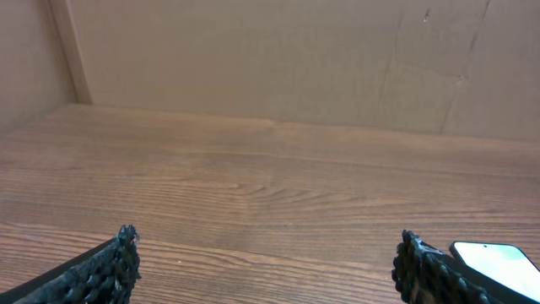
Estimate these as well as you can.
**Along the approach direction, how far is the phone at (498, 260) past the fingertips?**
14.5 centimeters or so.

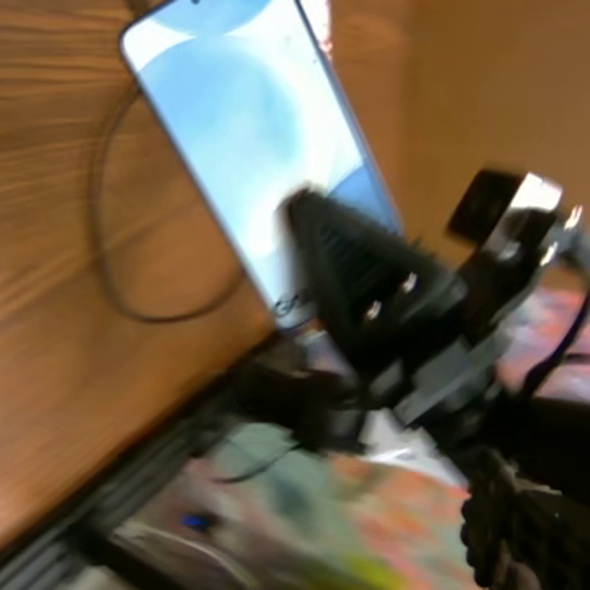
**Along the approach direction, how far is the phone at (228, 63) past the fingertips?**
17.0 centimeters or so.

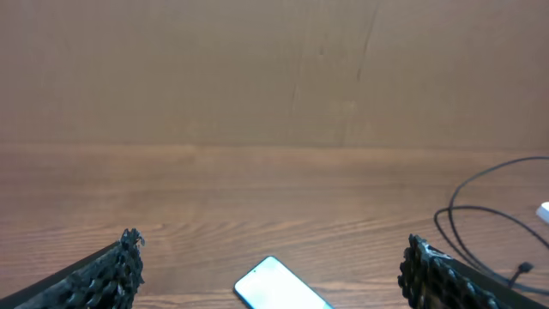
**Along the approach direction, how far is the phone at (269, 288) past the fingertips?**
18.2 centimeters or so.

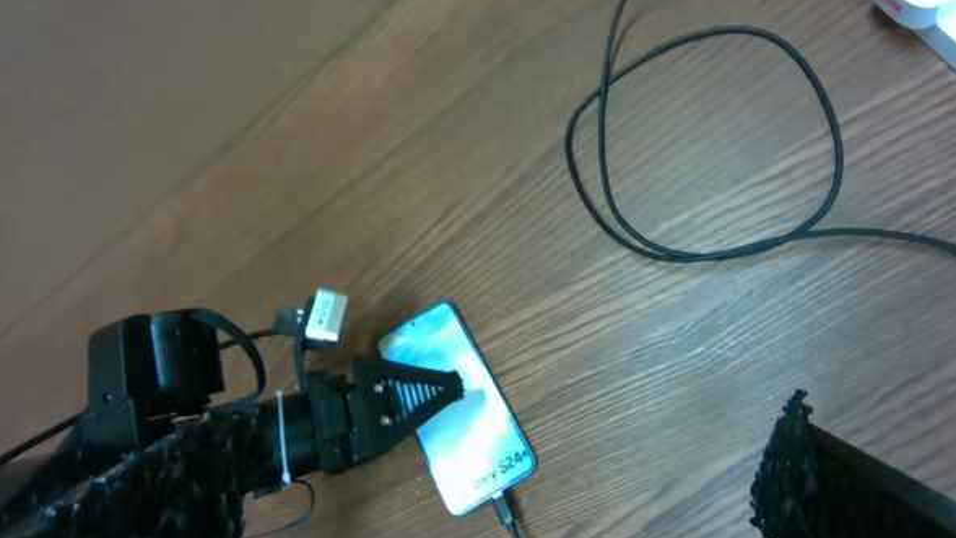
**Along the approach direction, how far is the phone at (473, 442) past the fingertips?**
24.9 centimeters or so.

